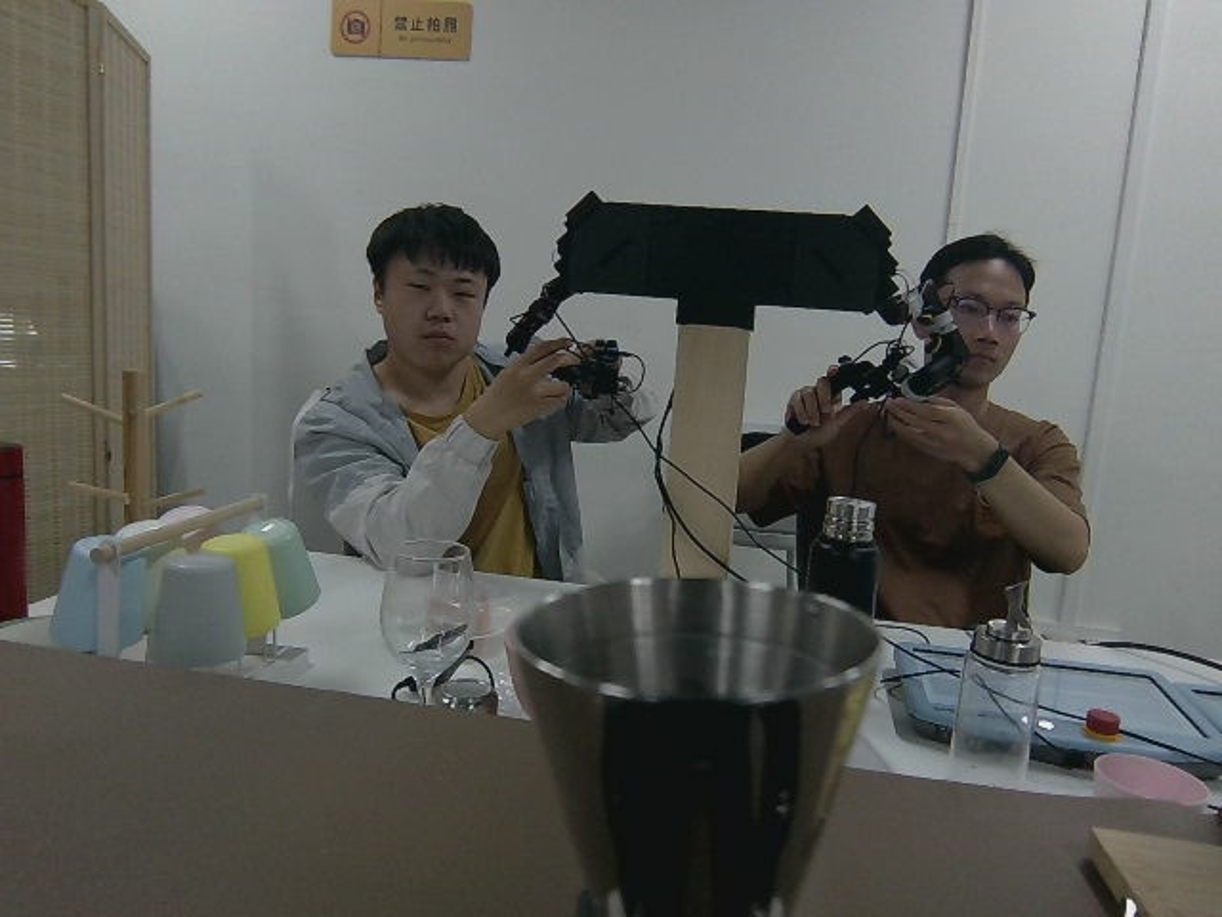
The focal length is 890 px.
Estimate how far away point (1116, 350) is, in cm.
230.7
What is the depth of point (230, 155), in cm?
245.9
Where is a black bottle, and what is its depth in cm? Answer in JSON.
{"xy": [842, 564], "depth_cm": 88.3}
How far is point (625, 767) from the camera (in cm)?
19.3
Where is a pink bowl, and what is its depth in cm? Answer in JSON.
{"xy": [1121, 774], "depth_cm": 67.6}
